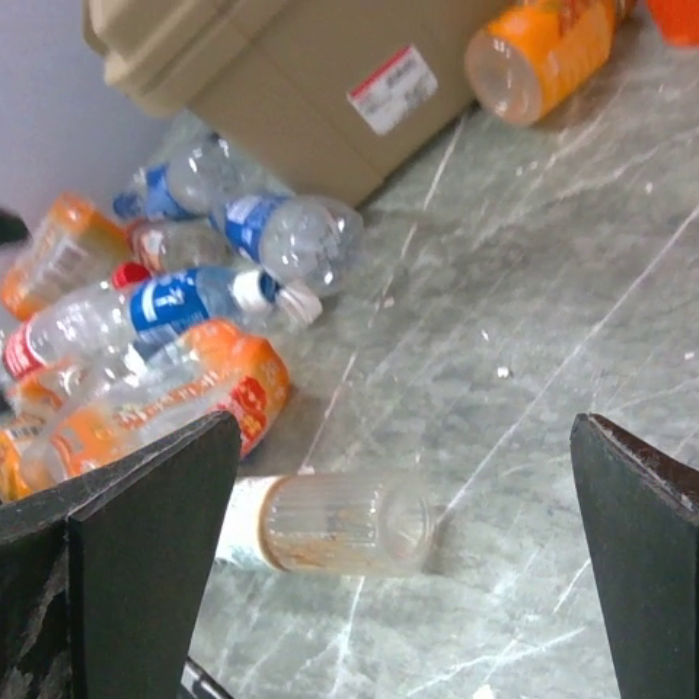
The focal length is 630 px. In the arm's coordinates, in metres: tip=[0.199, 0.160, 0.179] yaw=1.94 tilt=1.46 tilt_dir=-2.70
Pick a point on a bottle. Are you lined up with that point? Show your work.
Bottle: pixel (325, 523)
Spot straight below the gripper: (637, 569)
Gap right in the image ≈ -0.131 m
Gap up in the image ≈ 0.028 m
Image right, in the arm's axes = (cos(yaw), sin(yaw)) = (cos(1.94), sin(1.94)) = (-0.361, 0.933)
Image up, in the arm's axes = (-sin(yaw), cos(yaw)) = (-0.933, -0.361)
Move = gap right × image right + gap up × image up = -0.131 × (-0.361, 0.933) + 0.028 × (-0.933, -0.361) = (0.021, -0.132) m
Target = tip + move = (0.199, 0.160) + (0.021, -0.132) = (0.220, 0.028) m
Distance to move = √(0.021² + (-0.132)²) = 0.134 m
Lined up (within 0.02 m)? 0.134 ≥ 0.02, so no
